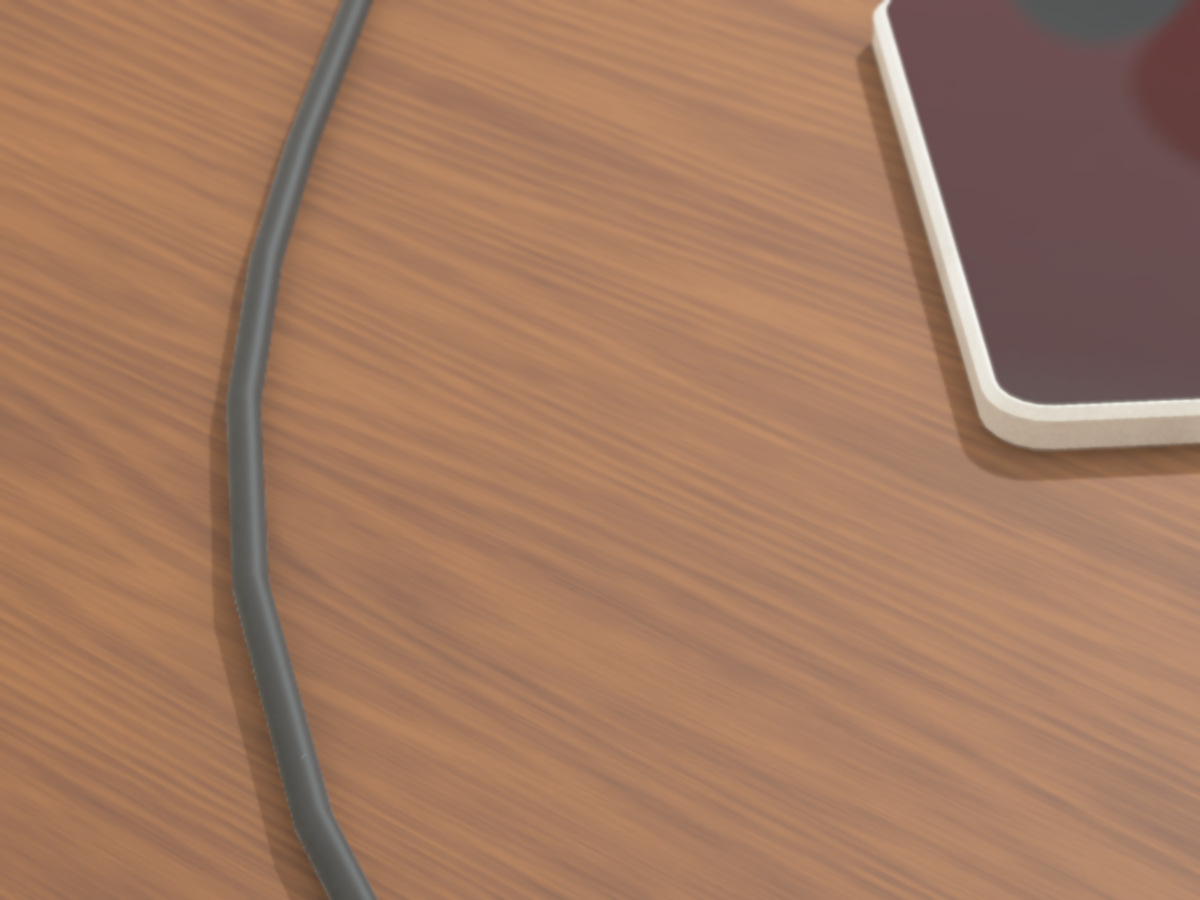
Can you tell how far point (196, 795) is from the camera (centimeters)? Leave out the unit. 48.3
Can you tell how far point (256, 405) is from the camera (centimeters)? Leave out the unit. 55.4
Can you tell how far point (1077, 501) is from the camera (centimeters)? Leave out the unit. 53.9
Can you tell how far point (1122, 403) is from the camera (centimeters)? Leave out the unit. 54.7
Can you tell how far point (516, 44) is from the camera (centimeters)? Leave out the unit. 66.3
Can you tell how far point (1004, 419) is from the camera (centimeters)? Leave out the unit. 54.9
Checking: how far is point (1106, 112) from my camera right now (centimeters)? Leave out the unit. 62.3
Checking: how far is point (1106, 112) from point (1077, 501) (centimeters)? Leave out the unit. 10.8
